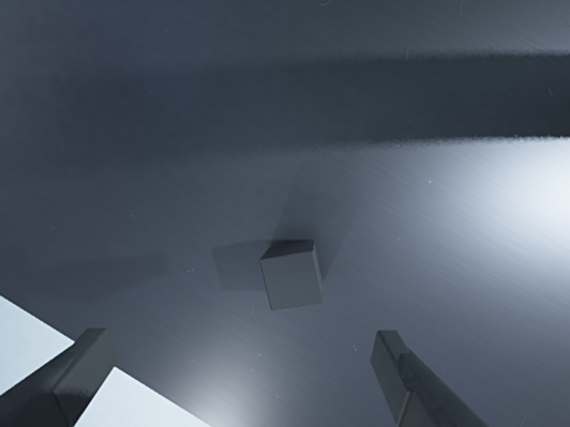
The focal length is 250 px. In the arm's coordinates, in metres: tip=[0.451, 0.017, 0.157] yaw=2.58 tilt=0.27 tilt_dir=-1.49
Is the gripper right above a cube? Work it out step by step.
Cube: pixel (291, 275)
Spot straight below the gripper: (277, 272)
Error right in the image: about 0.010 m
Error up in the image: about -0.002 m
Image right, in the arm's axes = (cos(yaw), sin(yaw)) = (cos(2.58), sin(2.58)) = (-0.846, 0.533)
Image up, in the arm's axes = (-sin(yaw), cos(yaw)) = (-0.533, -0.846)
Move = error right * image right + error up * image up = 0.010 * (-0.846, 0.533) + (-0.002) * (-0.533, -0.846) = (-0.007, 0.007) m
New position = tip + move = (0.451, 0.017) + (-0.007, 0.007) = (0.444, 0.024) m
Length of the move = sqrt((-0.007)^2 + 0.007^2) = 0.010 m
Lined up (within 0.02 m)? 0.010 < 0.02, so yes
